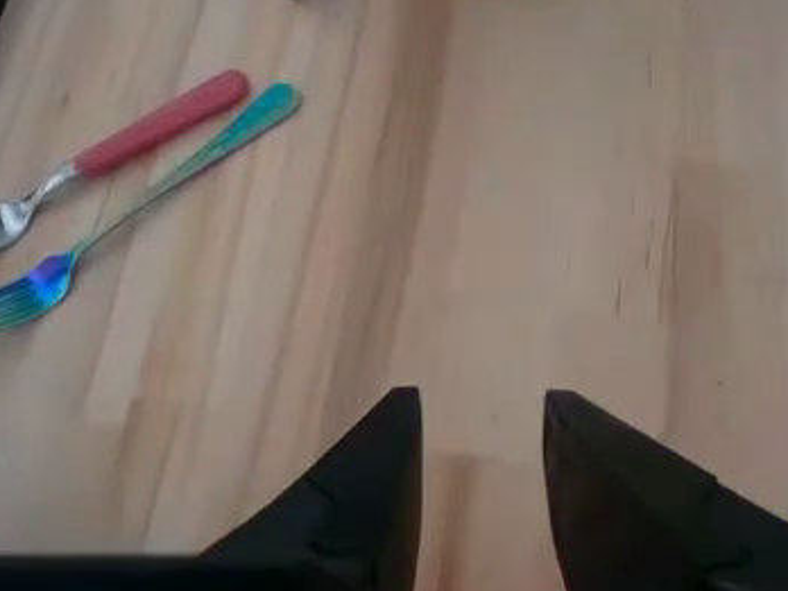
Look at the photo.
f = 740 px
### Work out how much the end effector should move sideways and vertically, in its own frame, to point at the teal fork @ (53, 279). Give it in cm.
left by 19.6cm and down by 5.5cm

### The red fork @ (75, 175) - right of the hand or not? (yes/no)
no

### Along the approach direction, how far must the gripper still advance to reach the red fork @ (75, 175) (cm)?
27.4cm

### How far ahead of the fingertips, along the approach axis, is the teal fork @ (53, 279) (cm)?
24.1cm

